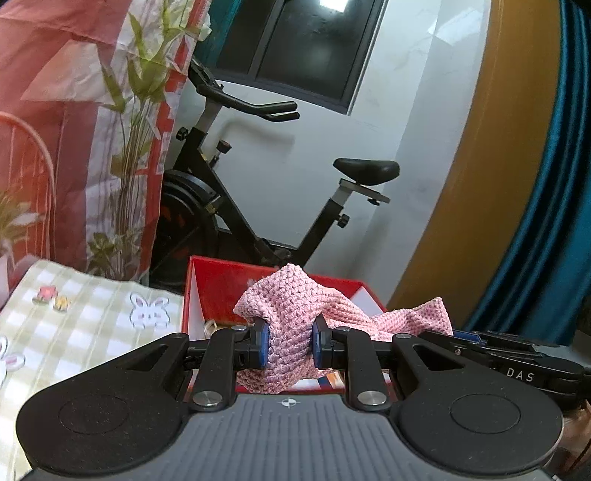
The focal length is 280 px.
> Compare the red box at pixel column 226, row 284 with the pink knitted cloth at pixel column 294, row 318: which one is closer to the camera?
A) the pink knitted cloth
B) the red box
A) the pink knitted cloth
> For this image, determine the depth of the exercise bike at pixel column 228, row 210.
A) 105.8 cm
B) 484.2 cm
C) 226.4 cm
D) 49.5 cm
A) 105.8 cm
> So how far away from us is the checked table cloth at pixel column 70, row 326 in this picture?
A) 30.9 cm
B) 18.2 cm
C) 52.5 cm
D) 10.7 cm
A) 30.9 cm
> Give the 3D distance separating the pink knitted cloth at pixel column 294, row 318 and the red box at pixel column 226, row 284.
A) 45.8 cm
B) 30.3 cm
B) 30.3 cm
